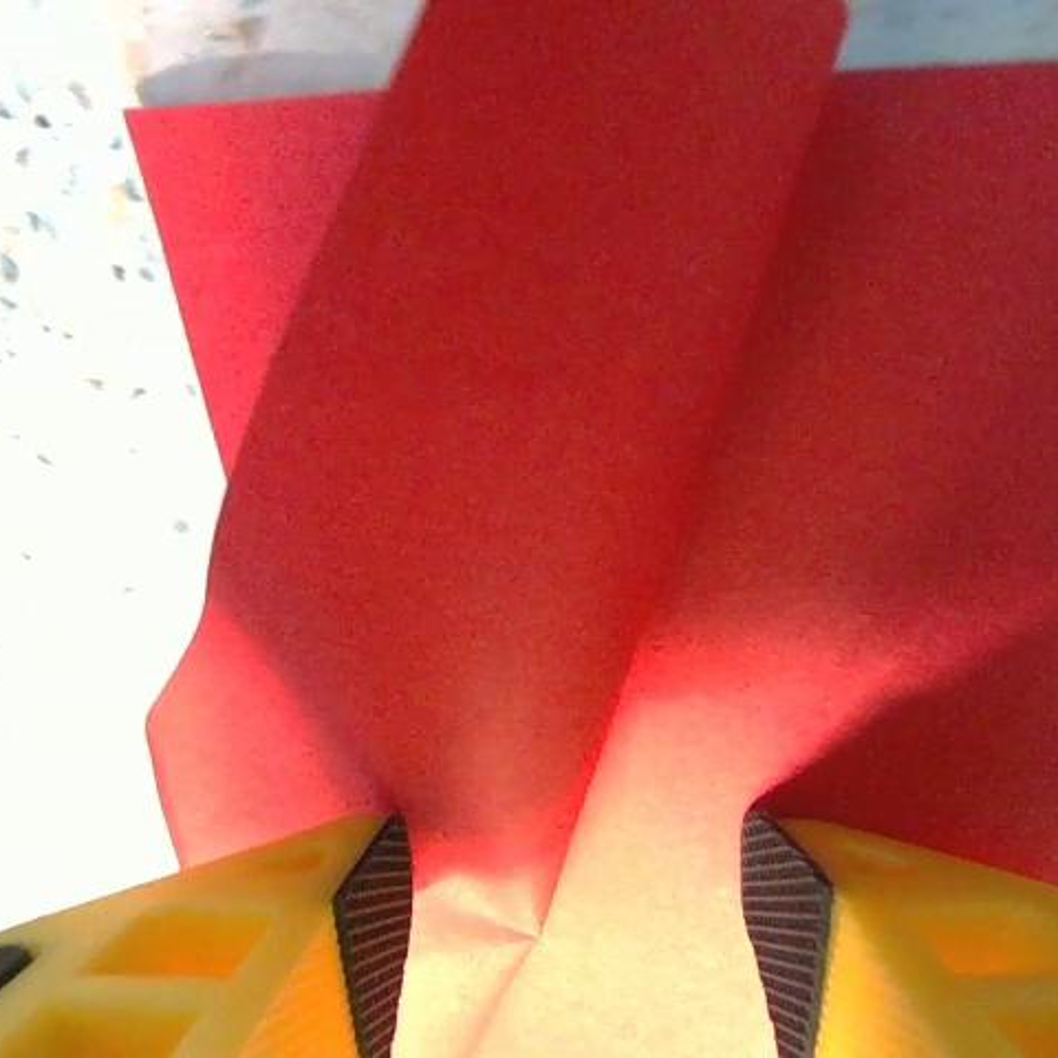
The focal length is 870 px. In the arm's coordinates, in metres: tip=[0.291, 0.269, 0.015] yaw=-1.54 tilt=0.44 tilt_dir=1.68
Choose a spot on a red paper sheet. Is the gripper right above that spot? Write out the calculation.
Red paper sheet: pixel (966, 501)
Spot straight below the gripper: (593, 839)
Offset right in the image ≈ 0.029 m
Offset up in the image ≈ 0.046 m
Image right, in the arm's axes = (cos(yaw), sin(yaw)) = (cos(-1.54), sin(-1.54)) = (0.031, -1.000)
Image up, in the arm's axes = (-sin(yaw), cos(yaw)) = (1.000, 0.031)
Move = offset right × image right + offset up × image up = 0.029 × (0.031, -1.000) + 0.046 × (1.000, 0.031) = (0.047, -0.028) m
New position = tip + move = (0.291, 0.269) + (0.047, -0.028) = (0.338, 0.241) m
Length of the move = √(0.047² + (-0.028)²) = 0.055 m
Lined up (within 0.02 m)? 0.055 ≥ 0.02, so no
